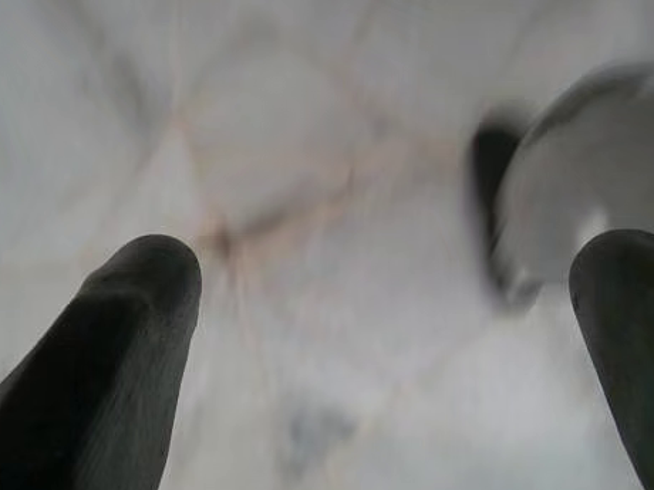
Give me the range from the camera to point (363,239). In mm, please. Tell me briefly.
Estimated at 599 mm.
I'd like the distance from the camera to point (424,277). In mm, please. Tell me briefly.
Approximately 598 mm.
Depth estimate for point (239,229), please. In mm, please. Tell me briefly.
Somewhere near 610 mm.
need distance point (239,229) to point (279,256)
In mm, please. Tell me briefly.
Estimated: 51 mm.
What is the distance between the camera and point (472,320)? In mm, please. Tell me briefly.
Around 598 mm.
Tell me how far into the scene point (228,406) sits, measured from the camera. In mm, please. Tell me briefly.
It's about 638 mm away.
